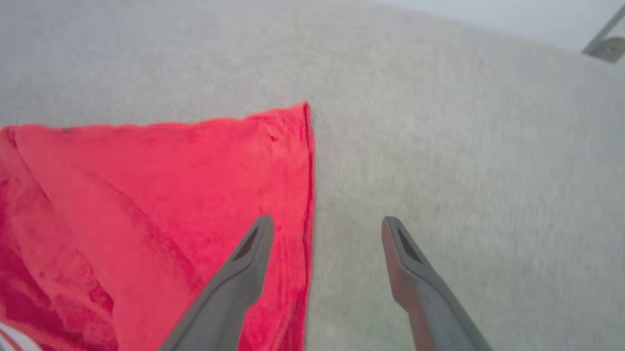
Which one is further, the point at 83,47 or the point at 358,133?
the point at 83,47

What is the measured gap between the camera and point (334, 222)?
202 mm

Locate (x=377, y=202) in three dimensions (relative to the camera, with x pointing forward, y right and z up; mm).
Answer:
(203, 48, -20)

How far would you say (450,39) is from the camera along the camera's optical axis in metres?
0.262

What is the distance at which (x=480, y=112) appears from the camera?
0.738ft

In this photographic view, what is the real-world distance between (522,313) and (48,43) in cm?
50.2

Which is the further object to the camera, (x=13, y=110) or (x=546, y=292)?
(x=13, y=110)

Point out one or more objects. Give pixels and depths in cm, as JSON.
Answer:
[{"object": "garment", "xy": [162, 198], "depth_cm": 21.0}]

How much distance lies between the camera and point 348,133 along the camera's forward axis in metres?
0.224

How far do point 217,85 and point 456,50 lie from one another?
226 mm

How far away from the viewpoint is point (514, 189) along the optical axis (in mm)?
199

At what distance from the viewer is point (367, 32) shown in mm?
269

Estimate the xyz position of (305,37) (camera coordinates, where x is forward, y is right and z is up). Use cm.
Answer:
(26.9, -0.7, 13.5)

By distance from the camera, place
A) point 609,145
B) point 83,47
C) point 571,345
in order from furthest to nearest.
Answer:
point 83,47, point 609,145, point 571,345

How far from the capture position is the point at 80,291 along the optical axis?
0.612ft

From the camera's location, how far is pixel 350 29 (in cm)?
27.3

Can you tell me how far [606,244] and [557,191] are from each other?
0.048m

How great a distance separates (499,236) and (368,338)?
4.52 inches
